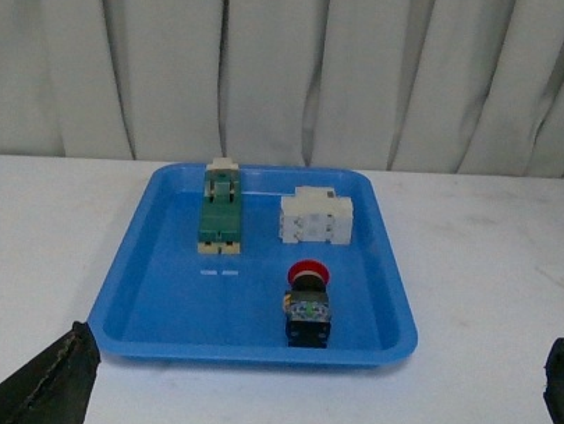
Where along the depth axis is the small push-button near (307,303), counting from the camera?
461 millimeters
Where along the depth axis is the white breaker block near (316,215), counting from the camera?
591 millimeters
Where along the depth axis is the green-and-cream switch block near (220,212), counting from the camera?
597 millimeters
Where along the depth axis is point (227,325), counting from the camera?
490 millimeters
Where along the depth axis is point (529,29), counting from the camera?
641 millimeters
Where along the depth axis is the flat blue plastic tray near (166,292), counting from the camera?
525 millimeters
